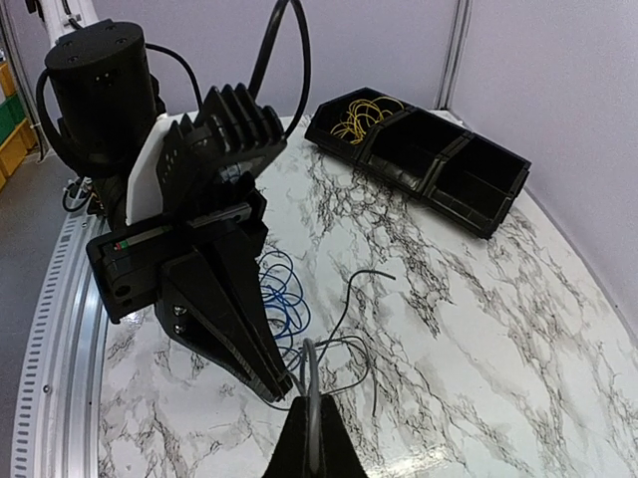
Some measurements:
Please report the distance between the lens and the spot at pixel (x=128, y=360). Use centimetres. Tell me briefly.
From the lens, the spot at pixel (x=128, y=360) is about 33.1 cm away.
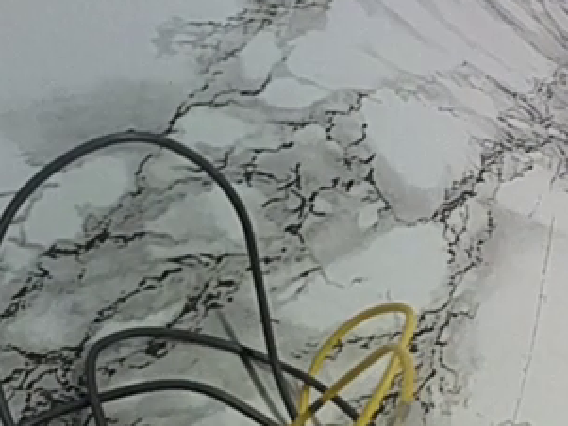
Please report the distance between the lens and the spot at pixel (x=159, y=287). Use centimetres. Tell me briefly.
From the lens, the spot at pixel (x=159, y=287) is about 13.3 cm away.
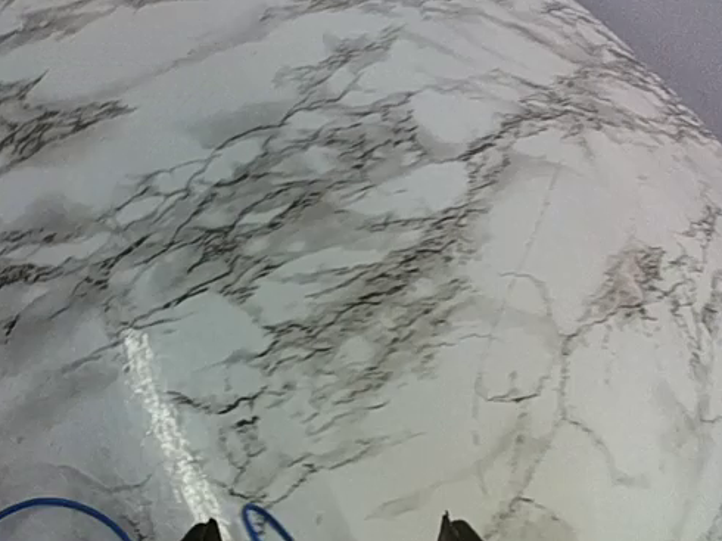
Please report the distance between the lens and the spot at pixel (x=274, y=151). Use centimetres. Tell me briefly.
From the lens, the spot at pixel (x=274, y=151) is about 21.1 cm away.
